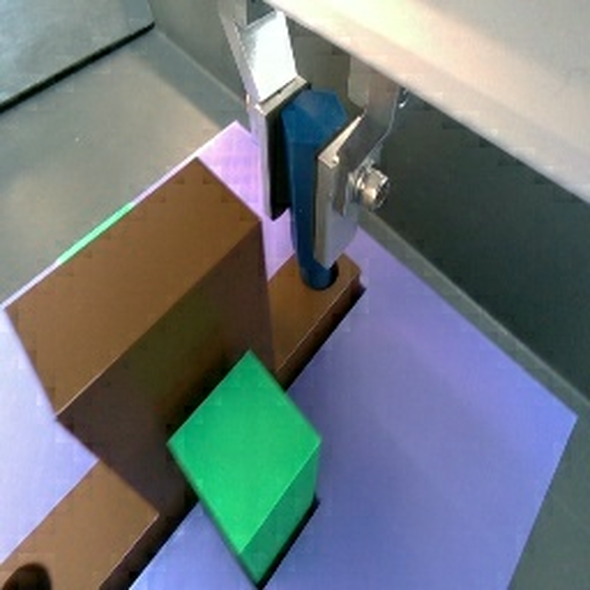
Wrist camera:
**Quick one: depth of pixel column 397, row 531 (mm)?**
Around 136 millimeters.

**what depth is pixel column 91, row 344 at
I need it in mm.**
Around 82 millimeters.

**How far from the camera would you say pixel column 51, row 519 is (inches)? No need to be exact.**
Around 5 inches.

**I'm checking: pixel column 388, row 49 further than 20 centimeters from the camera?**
No.

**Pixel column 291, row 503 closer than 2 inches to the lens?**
No.

